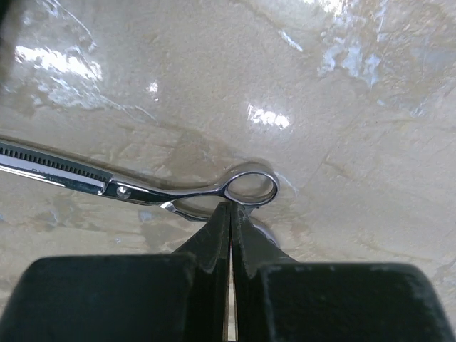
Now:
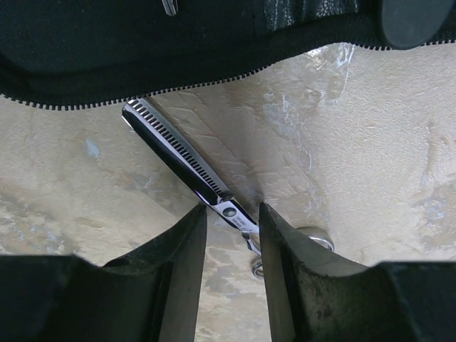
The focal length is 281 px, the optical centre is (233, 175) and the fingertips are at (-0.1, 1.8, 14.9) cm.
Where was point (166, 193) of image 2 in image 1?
[76, 217]
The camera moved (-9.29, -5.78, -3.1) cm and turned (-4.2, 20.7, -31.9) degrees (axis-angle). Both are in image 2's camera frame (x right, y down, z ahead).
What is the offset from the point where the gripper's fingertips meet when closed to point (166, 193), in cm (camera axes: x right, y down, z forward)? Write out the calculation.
Match in image 1: (76, 217)
Lens distortion: small
Corrected for the turn = (76, 217) rotated by (4.2, -20.7, 31.9) degrees = (-87, 52)
Parallax in x = -87 - 166 = -253 px
Pixels from centre = -87 - 233 = -320 px
Depth = (focal length × move right - pixels from centre × move ahead) / parallax = (281 × (-9.29) - (-320) × (-3.1)) / (-253) = (-2610.49 - 992) / (-253) = -3602.49 / (-253) = 14.2 cm
Right of the camera = (x - centre x) × depth / focal length = (166 - 233) × 14.2 / 281 = -3.4 cm
Down from the camera = (y - centre y) × depth / focal length = (193 - 175) × 14.2 / 281 = 0.9 cm
From the fingertips = (right, down, depth) - fingertips = (-3.4, 0.9, 14.2) - (-0.1, 1.8, 14.9) = (-3.3, -0.9, -0.7) cm
Is that point where the fingertips would close? maybe
